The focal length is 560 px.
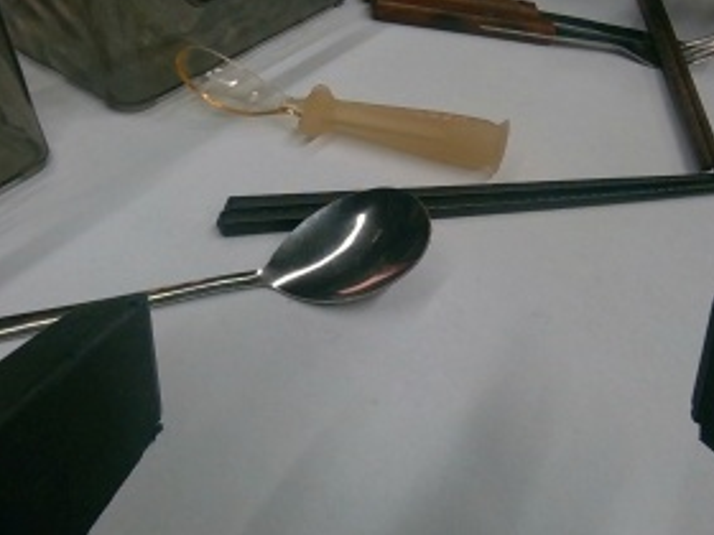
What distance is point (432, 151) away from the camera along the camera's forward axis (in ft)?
0.703

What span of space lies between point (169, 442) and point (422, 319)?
0.079 m

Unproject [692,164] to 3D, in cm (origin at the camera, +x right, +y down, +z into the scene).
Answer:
(15.0, -4.6, 24.2)

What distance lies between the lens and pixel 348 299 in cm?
16.7

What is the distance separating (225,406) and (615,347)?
0.392 feet

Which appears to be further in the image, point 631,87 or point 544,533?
point 631,87

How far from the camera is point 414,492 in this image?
0.444 ft

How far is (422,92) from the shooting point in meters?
0.251

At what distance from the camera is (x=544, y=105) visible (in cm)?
25.7

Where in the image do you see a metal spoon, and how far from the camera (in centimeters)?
(345, 245), 16.7 centimeters

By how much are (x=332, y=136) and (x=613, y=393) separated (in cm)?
13.8

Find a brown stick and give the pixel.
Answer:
(677, 67)

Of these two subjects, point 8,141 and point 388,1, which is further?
point 388,1

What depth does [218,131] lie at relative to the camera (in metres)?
0.215

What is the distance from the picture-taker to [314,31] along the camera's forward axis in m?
0.272

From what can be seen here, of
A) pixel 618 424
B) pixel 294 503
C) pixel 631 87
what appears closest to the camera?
pixel 294 503

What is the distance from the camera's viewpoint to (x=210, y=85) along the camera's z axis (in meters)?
0.230

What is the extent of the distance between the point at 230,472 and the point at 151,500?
0.018 metres

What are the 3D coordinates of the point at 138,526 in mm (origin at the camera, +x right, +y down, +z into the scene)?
(-48, 58, 123)

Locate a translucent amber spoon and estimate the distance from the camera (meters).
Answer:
(396, 126), 0.212 meters
